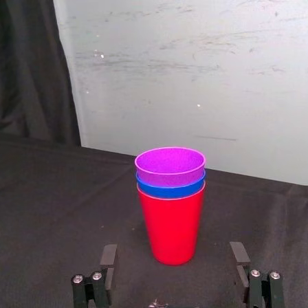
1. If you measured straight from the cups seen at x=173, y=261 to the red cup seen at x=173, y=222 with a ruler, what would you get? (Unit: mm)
I get 51 mm.
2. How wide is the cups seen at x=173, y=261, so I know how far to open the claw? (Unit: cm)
It measures about 5.3 cm.
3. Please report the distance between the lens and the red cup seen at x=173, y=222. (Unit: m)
About 0.238 m from the camera.
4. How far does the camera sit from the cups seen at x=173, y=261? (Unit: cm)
Maybe 26.5 cm.
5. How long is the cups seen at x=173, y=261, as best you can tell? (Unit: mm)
It's about 116 mm long.
